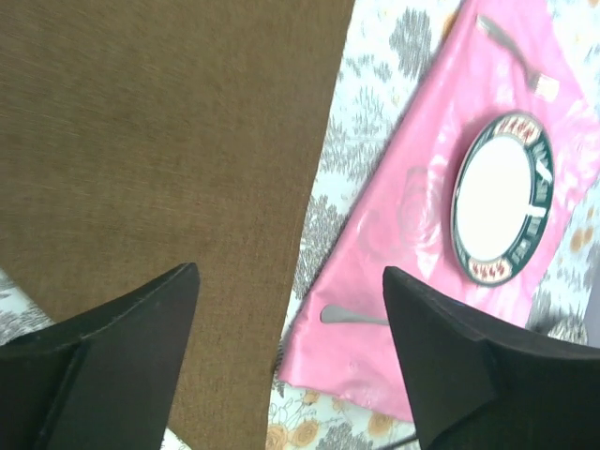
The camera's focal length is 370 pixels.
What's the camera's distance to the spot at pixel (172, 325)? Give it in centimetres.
It's about 11.9 centimetres away.

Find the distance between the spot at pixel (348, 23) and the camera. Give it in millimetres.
The camera is 292 millimetres from the spot at pixel (348, 23).

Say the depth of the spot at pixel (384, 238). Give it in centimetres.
That's 35.0 centimetres.

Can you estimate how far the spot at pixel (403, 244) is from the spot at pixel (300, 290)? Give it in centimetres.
Roughly 12.1 centimetres in a straight line.

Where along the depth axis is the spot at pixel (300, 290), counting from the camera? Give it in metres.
Somewhere near 0.318 metres.

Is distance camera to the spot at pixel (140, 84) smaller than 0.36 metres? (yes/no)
Yes.

